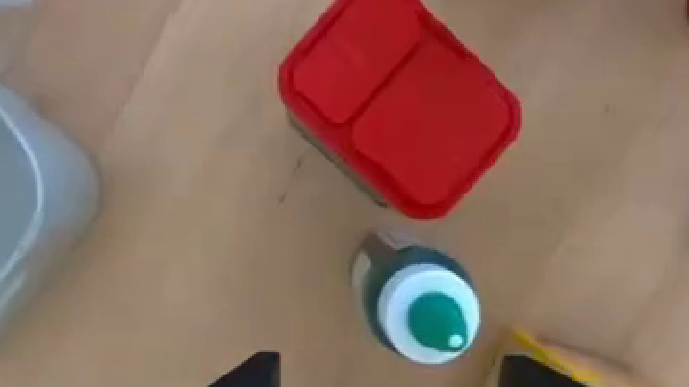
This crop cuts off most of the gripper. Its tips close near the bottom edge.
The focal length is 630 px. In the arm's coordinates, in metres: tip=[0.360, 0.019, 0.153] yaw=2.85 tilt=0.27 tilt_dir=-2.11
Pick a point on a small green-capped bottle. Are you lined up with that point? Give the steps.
Small green-capped bottle: pixel (426, 310)
Going straight down, the gripper lands at: (330, 282)
Gap right in the picture ~ 0.020 m
Gap up in the picture ~ 0.004 m
Picture right, in the arm's axes = (cos(yaw), sin(yaw)) = (cos(2.85), sin(2.85)) = (-0.958, 0.287)
Picture up, in the arm's axes = (-sin(yaw), cos(yaw)) = (-0.287, -0.958)
Move = gap right * picture right + gap up * picture up = 0.020 * (-0.958, 0.287) + 0.004 * (-0.287, -0.958) = (-0.020, 0.002) m
Target = tip + move = (0.360, 0.019) + (-0.020, 0.002) = (0.340, 0.021) m
Distance to move = sqrt((-0.020)**2 + 0.002**2) = 0.02010 m
Lined up (within 0.02 m)? 0.02010 >= 0.02, so no
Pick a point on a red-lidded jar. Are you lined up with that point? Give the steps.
Red-lidded jar: pixel (397, 93)
Going straight down, the gripper lands at: (330, 282)
Gap right in the picture ~ 0.014 m
Gap up in the picture ~ 0.065 m
Picture right, in the arm's axes = (cos(yaw), sin(yaw)) = (cos(2.85), sin(2.85)) = (-0.958, 0.287)
Picture up, in the arm's axes = (-sin(yaw), cos(yaw)) = (-0.287, -0.958)
Move = gap right * picture right + gap up * picture up = 0.014 * (-0.958, 0.287) + 0.065 * (-0.287, -0.958) = (-0.032, -0.058) m
Target = tip + move = (0.360, 0.019) + (-0.032, -0.058) = (0.328, -0.039) m
Distance to move = sqrt((-0.032)**2 + (-0.058)**2) = 0.066 m
Lined up (within 0.02 m)? 0.066 >= 0.02, so no
